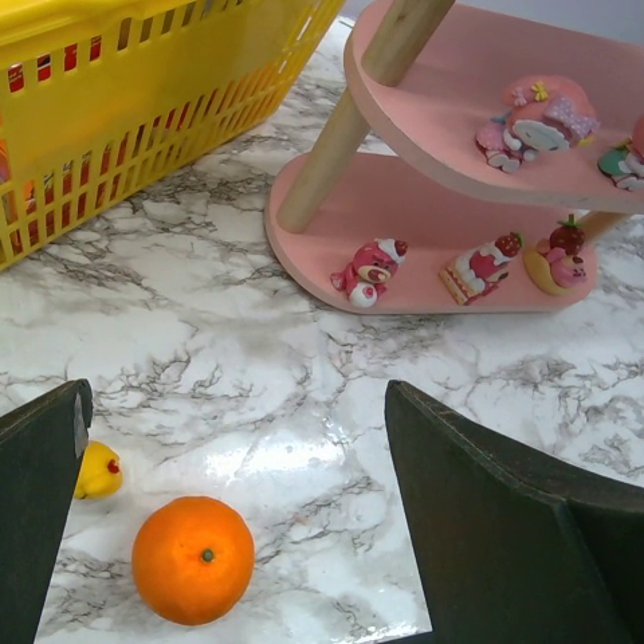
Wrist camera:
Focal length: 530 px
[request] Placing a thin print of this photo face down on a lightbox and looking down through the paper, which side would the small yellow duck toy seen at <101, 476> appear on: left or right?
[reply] right
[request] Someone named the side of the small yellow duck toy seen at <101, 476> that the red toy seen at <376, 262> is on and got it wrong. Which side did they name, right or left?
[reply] left
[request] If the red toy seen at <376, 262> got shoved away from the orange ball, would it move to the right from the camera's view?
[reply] yes
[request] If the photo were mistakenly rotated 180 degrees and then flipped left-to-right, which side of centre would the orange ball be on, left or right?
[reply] left
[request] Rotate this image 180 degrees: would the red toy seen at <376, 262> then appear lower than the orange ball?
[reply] yes
